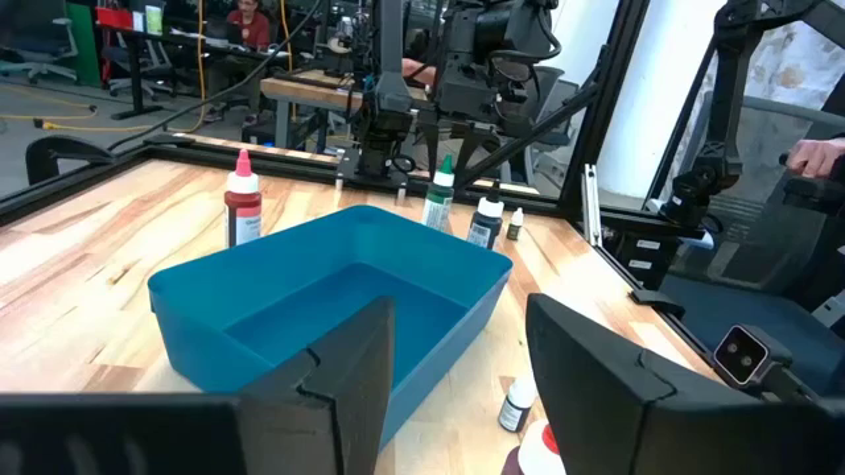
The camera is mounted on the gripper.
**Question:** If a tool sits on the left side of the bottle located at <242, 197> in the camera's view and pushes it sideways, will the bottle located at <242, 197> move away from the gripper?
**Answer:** no

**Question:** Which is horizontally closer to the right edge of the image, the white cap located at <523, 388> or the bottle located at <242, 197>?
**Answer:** the white cap

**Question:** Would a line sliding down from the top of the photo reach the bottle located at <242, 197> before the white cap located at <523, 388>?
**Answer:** yes

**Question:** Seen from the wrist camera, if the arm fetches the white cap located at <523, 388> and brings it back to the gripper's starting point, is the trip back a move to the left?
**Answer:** yes

